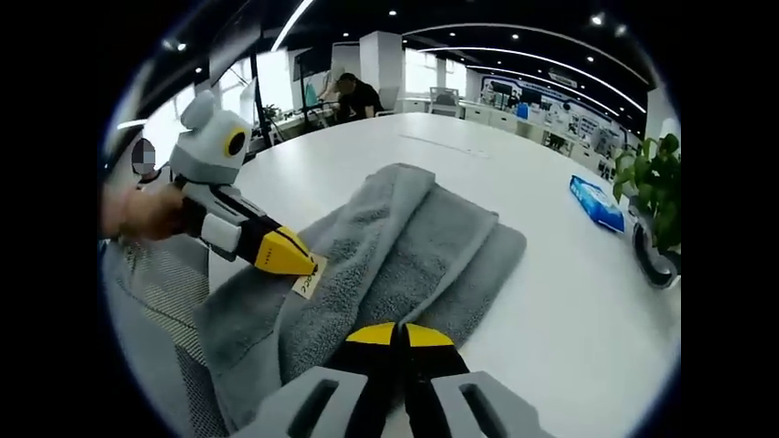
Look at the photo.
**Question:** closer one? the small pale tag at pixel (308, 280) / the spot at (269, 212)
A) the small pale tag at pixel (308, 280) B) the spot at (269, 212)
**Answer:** A) the small pale tag at pixel (308, 280)

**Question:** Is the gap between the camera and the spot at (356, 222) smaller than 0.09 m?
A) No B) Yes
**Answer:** A) No

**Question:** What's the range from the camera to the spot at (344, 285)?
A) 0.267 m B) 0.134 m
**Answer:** B) 0.134 m

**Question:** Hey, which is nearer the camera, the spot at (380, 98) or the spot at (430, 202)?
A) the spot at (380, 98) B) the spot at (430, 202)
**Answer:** B) the spot at (430, 202)

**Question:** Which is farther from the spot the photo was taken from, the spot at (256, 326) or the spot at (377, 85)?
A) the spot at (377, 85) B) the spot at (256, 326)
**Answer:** A) the spot at (377, 85)

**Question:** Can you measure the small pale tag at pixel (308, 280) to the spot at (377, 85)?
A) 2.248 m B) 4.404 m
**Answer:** B) 4.404 m

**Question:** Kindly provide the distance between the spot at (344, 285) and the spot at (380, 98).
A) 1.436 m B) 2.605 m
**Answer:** B) 2.605 m

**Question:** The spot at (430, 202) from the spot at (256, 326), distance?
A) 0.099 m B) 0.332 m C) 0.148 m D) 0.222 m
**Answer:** D) 0.222 m

